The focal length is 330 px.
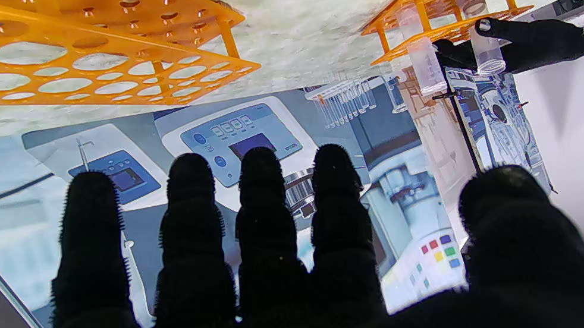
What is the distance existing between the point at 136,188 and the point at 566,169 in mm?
3990

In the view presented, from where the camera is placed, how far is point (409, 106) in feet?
4.687

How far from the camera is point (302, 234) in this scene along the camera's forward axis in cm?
87.4

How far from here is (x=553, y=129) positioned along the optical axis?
3.243 m

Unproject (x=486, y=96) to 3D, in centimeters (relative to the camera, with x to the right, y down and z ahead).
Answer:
(126.0, -44.2, 217.7)

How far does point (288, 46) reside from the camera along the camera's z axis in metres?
0.435

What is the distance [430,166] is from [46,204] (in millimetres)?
1330

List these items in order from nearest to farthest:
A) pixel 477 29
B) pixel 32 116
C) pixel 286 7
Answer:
1. pixel 286 7
2. pixel 32 116
3. pixel 477 29

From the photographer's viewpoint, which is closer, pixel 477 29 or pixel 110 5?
pixel 110 5

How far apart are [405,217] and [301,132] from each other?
2.016ft

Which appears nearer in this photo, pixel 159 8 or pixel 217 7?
pixel 159 8

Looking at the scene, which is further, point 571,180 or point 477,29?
point 571,180

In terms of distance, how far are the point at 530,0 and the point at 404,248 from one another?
34.42 inches

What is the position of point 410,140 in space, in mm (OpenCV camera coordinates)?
(490, -100, 1387)

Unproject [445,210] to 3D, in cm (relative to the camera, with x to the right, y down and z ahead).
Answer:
(65.0, 19.6, 144.3)

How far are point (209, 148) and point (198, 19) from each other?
0.507m

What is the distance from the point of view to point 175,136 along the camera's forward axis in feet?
2.275

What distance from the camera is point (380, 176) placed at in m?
1.289

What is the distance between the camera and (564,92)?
3.087 m

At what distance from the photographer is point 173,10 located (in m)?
0.232

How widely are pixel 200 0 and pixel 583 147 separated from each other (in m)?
4.005

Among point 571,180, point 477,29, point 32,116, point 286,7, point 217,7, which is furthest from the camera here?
point 571,180

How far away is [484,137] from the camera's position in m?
1.915
